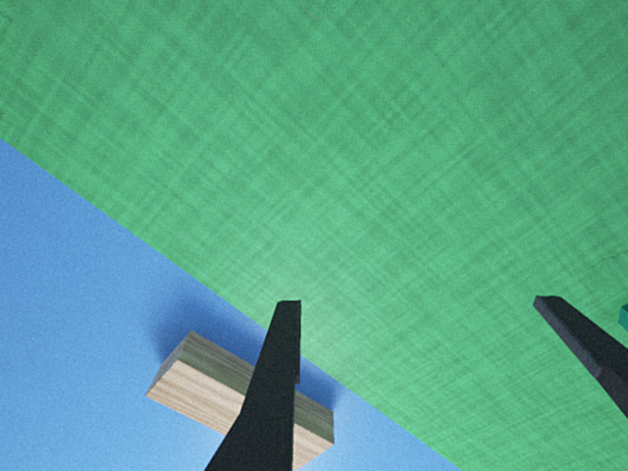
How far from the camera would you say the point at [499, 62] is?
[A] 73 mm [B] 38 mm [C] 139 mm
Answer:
C
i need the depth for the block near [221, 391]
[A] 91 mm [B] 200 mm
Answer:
B
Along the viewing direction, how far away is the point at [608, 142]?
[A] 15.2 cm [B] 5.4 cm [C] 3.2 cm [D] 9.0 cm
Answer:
A
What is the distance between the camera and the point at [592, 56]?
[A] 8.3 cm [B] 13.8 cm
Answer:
B
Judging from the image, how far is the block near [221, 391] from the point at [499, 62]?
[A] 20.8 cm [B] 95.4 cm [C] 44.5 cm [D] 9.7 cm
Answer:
A
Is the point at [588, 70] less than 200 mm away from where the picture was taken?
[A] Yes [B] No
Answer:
A
